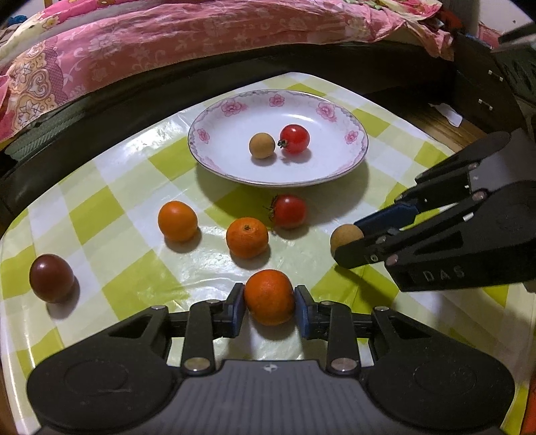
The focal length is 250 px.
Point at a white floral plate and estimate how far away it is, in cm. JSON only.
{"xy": [234, 167], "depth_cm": 23.4}
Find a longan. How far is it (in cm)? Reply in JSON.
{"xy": [262, 144], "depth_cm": 23.1}
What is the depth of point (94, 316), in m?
0.147
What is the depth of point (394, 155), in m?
0.265
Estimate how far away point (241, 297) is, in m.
0.128
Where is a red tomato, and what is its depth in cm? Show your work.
Location: (293, 138)
Opposite edges: (279, 136), (309, 143)
Size in the image = √((309 − 279)² + (143 − 136)²) = 31 px
True size ≈ 3.0 cm
Depth = focal length × true size ÷ size in the image = 250 × 3.0 ÷ 31 = 24.2 cm
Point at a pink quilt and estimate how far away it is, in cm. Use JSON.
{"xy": [168, 39], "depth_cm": 23.7}
